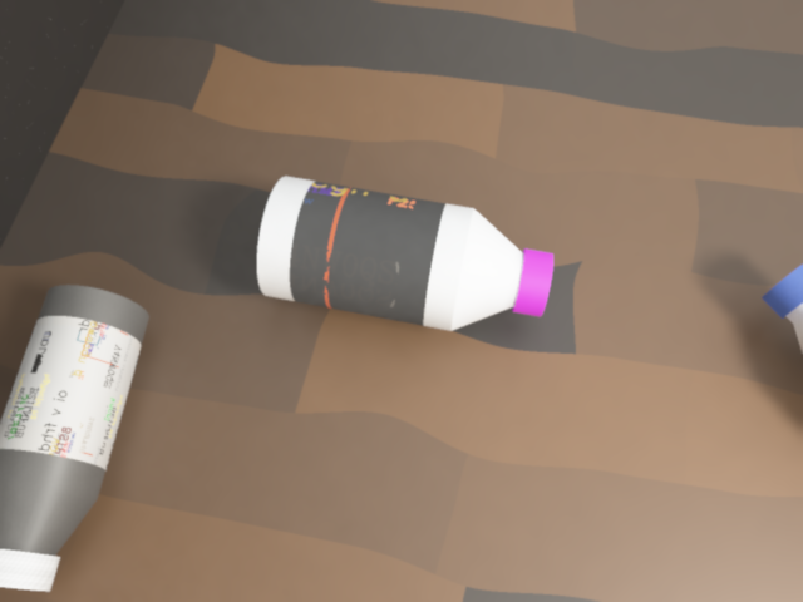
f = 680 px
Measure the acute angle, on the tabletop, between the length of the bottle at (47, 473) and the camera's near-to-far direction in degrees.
7
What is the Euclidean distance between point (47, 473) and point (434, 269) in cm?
17.7
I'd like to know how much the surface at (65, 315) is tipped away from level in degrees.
3
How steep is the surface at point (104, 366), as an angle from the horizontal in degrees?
53
